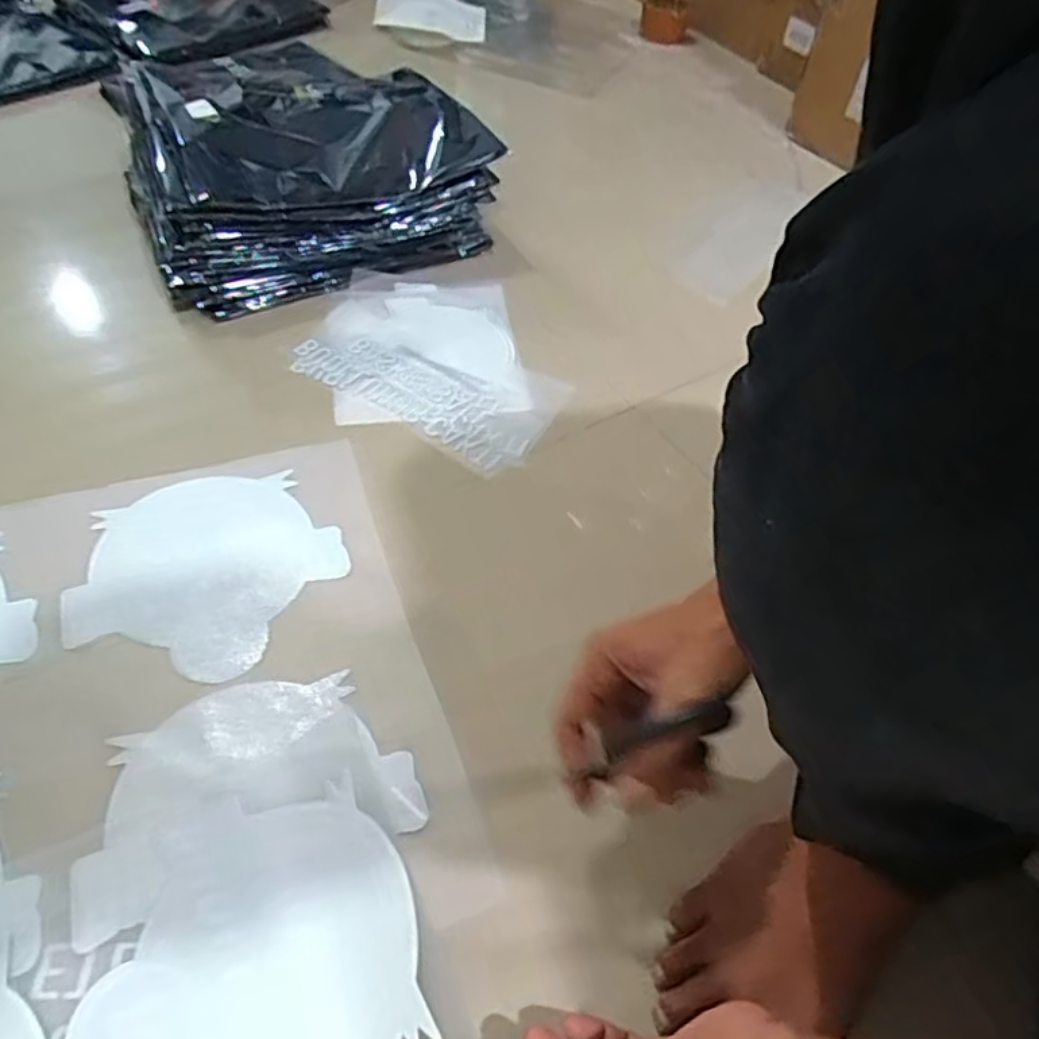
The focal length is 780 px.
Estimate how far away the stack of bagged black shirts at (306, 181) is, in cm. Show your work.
Endpoints: (127, 179), (498, 179)
True span ≈ 41.3 cm
Span in the image = 498 - 127 = 371 px
Depth = focal length * true span / span in the image = 780 * 41.3 / 371 = 86.8 cm
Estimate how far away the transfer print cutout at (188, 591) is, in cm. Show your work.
Endpoints: (87, 566), (352, 566)
True span ≈ 20.6 cm
Span in the image = 352 - 87 = 265 px
Depth = focal length * true span / span in the image = 780 * 20.6 / 265 = 60.6 cm
